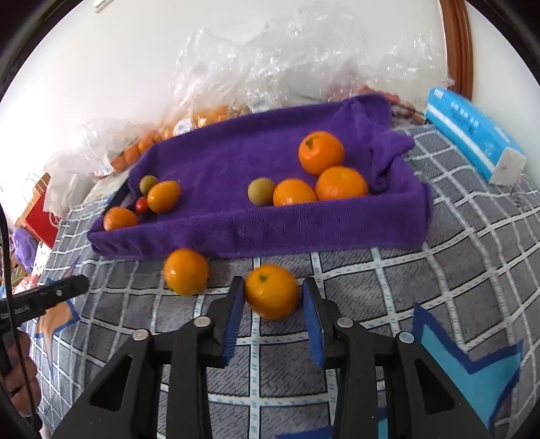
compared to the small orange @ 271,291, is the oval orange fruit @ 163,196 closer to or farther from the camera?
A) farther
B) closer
A
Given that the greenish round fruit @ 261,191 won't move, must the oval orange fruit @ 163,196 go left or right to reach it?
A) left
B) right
B
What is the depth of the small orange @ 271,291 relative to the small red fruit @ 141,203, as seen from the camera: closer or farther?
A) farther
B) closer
B
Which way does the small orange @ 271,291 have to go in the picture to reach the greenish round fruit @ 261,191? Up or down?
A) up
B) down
A
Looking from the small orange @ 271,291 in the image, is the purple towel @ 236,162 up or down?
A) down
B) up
B
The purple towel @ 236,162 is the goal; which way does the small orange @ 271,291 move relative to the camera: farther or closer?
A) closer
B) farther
B
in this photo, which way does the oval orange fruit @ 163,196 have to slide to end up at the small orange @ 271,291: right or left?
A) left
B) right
B
